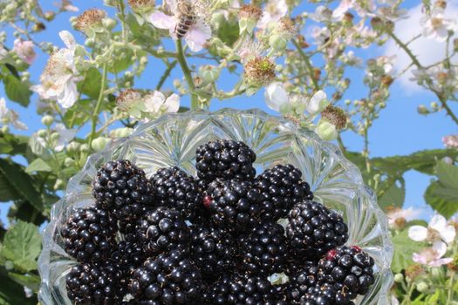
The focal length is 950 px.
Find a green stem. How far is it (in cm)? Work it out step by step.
Position in the image: (98, 105)
Edge pixels: (90, 144), (105, 64)
Size in the image = sqrt((105 - 90)^2 + (144 - 64)^2) = 81 px
Physical size ≈ 4.7 cm
Depth = focal length * physical size / size in the image = 950 * 4.7 / 81 = 55.1 cm
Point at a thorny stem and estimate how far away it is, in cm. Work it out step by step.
Position in the image: (187, 73)
Edge pixels: (176, 39), (196, 108)
Size in the image = sqrt((196 - 176)^2 + (108 - 39)^2) = 72 px
Physical size ≈ 3.8 cm
Depth = focal length * physical size / size in the image = 950 * 3.8 / 72 = 50.1 cm
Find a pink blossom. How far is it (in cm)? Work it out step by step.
Position in the image: (433, 255)
Edge pixels: (413, 259), (452, 258)
Size in the image = sqrt((452 - 413)^2 + (259 - 258)^2) = 39 px
Physical size ≈ 2.3 cm
Depth = focal length * physical size / size in the image = 950 * 2.3 / 39 = 56.0 cm
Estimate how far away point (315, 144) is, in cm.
48.6
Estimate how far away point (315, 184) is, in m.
0.495
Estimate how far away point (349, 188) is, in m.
0.480
